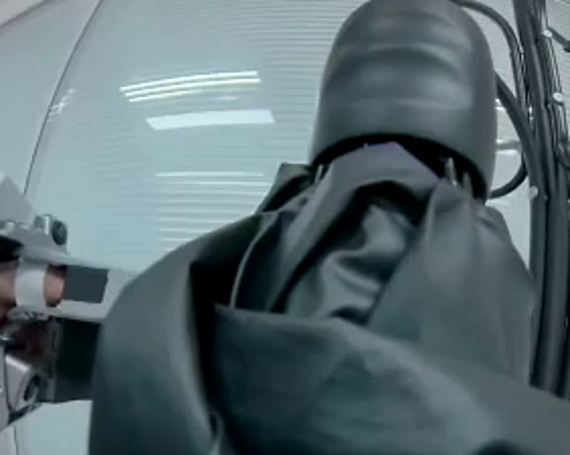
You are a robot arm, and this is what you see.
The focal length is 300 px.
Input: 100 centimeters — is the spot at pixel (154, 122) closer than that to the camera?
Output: Yes
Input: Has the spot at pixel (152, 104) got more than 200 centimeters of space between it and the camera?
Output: No
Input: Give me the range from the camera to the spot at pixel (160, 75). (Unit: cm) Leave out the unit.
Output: 89.9
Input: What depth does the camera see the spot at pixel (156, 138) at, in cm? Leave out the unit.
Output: 80.6
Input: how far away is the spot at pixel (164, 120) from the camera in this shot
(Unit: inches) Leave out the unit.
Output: 32.3
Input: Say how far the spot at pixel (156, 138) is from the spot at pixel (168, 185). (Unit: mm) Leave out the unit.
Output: 155
